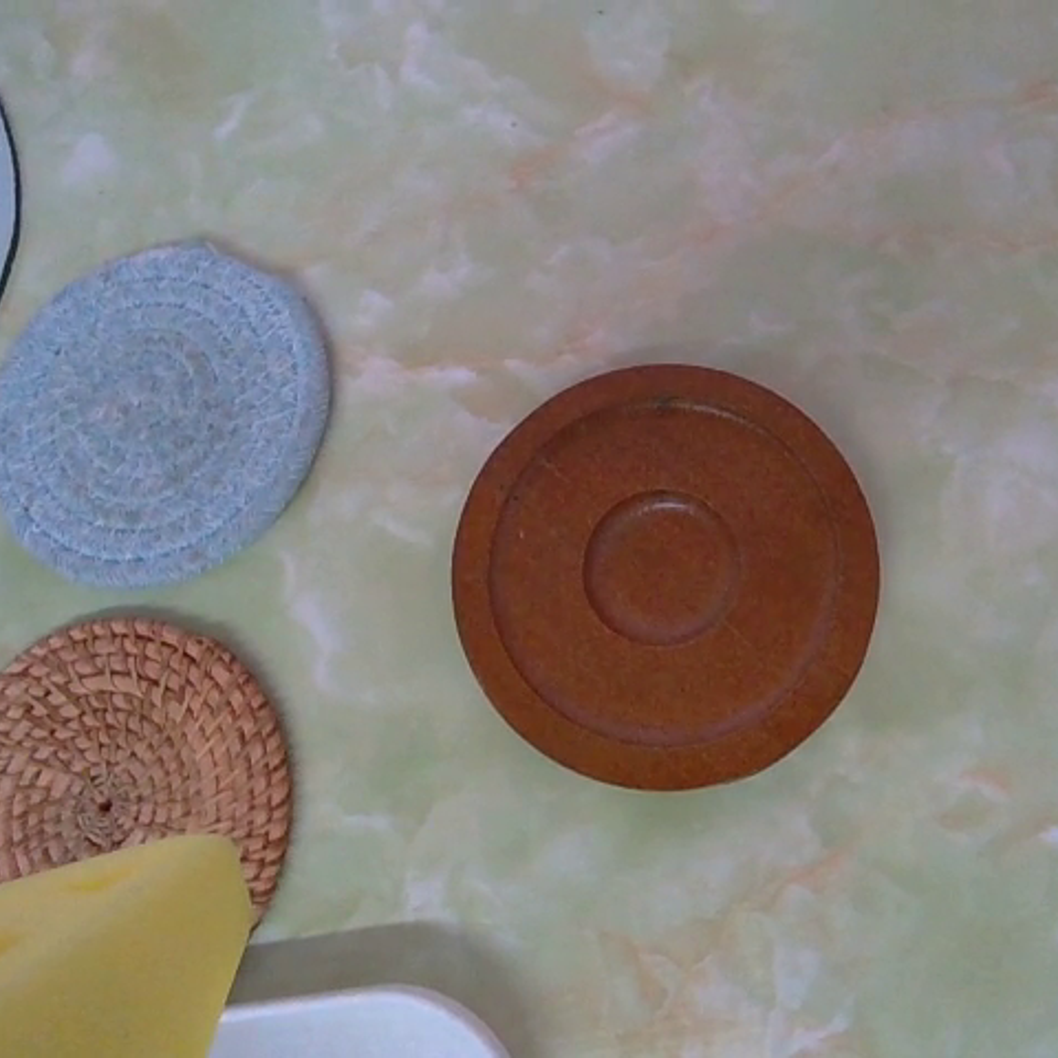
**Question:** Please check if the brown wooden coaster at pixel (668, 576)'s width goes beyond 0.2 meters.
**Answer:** No.

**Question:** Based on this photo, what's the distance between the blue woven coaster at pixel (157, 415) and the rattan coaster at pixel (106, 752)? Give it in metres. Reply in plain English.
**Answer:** Straight-line distance, the blue woven coaster at pixel (157, 415) to the rattan coaster at pixel (106, 752): 0.097 meters.

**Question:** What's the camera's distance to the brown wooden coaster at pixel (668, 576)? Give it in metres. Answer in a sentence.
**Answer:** The range from the camera to the brown wooden coaster at pixel (668, 576) is 0.223 meters.

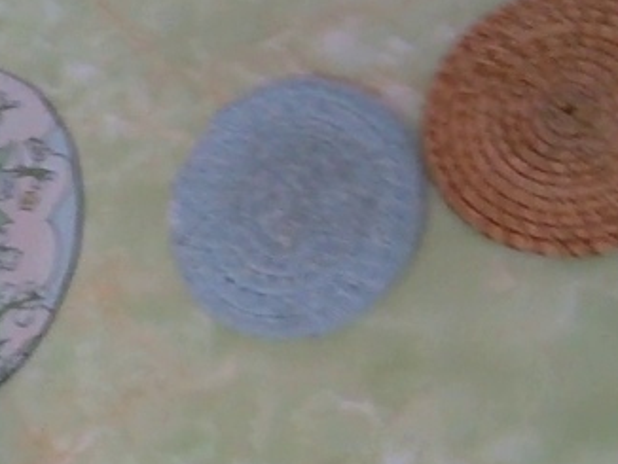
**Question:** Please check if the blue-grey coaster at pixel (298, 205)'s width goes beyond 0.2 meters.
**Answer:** No.

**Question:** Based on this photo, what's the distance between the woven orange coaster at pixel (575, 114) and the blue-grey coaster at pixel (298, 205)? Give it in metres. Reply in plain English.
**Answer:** Straight-line distance, the woven orange coaster at pixel (575, 114) to the blue-grey coaster at pixel (298, 205): 0.108 meters.

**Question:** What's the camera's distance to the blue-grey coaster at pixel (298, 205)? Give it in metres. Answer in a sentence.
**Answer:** The range from the camera to the blue-grey coaster at pixel (298, 205) is 0.291 meters.

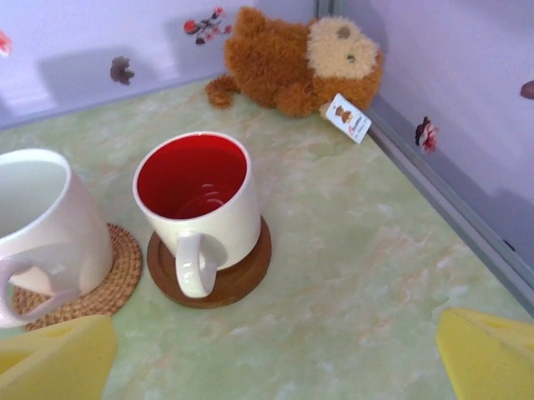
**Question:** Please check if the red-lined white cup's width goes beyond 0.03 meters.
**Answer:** Yes.

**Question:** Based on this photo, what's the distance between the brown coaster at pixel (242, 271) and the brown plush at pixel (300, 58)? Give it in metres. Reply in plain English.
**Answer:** Straight-line distance, the brown coaster at pixel (242, 271) to the brown plush: 0.245 meters.

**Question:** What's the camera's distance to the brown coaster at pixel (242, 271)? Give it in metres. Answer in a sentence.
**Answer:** The range from the camera to the brown coaster at pixel (242, 271) is 0.268 meters.

